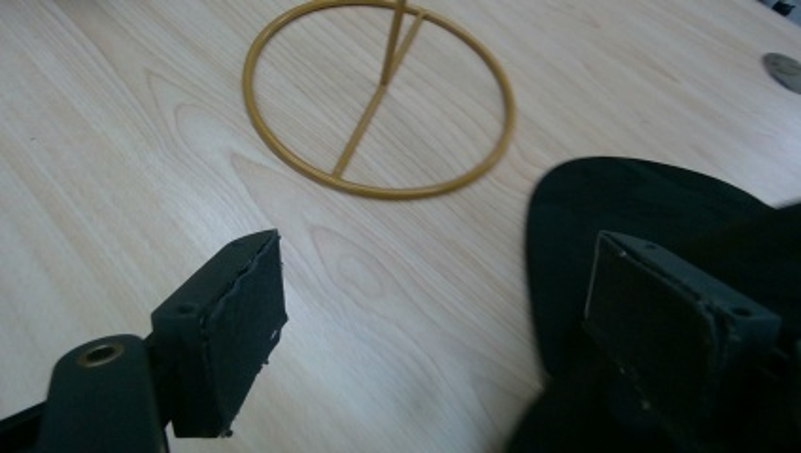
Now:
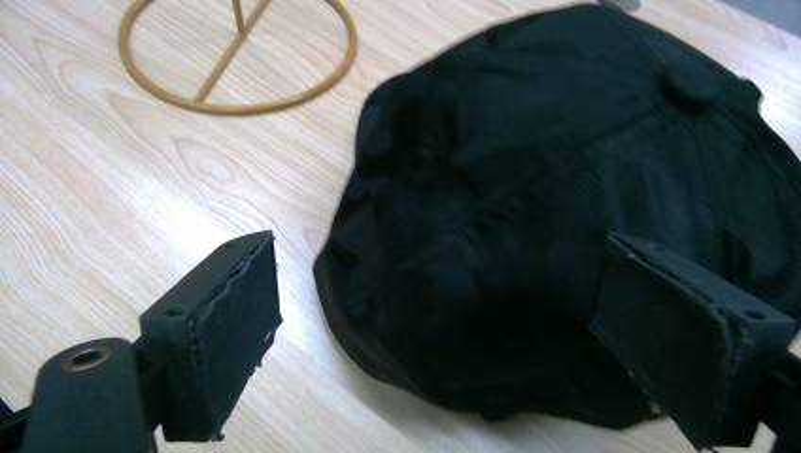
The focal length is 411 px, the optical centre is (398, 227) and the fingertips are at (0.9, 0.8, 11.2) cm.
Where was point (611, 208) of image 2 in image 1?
out of view
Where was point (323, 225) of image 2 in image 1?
[498, 374]
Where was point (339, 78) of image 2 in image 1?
[497, 159]
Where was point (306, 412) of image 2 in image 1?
out of view
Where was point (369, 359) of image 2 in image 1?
out of view
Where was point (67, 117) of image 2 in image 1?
[182, 183]
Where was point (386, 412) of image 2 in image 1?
out of view
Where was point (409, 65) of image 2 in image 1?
[574, 146]
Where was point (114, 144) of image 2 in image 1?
[237, 226]
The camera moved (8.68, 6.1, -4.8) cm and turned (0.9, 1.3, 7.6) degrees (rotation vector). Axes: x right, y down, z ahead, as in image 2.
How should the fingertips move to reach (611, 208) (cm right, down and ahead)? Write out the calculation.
Same point in image 1: out of view, so can't triangulate
Estimated depth ~ 11.0 cm
Right of the camera = (x - centre x) * depth / focal length = (611 - 398) * 11.0 / 411 = 5.7 cm
Down from the camera = (y - centre y) * depth / focal length = (208 - 227) * 11.0 / 411 = -0.5 cm
Offset = (right, down, depth) - fingertips = (5.7, -0.5, 11.0) - (0.9, 0.8, 11.2) = (4.8, -1.3, -0.2) cm
Is that point where the fingertips would close? maybe
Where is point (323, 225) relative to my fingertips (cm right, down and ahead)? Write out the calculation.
Same point in image 1: (498, 374)
Lens distortion: small
Without the rotation = (498, 374) rotated by (-0.9, -1.3, -7.6) degrees = (508, 366)
Disparity in x = 508 - 323 = 185 px
Pixels from centre = 508 - 398 = 110 px
Depth = (focal length * move right - pixels from centre * move ahead) / disparity = (411 * 8.68 - 110 * (-4.8)) / 185 = (3567.48 - (-528)) / 185 = 4095.48 / 185 = 22.1 cm
Right of the camera = (x - centre x) * depth / focal length = (323 - 398) * 22.1 / 411 = -4.0 cm
Down from the camera = (y - centre y) * depth / focal length = (225 - 227) * 22.1 / 411 = -0.1 cm
Offset = (right, down, depth) - fingertips = (-4.0, -0.1, 22.1) - (0.9, 0.8, 11.2) = (-4.9, -0.9, 10.9) cm
Is that point where the fingertips would close? no
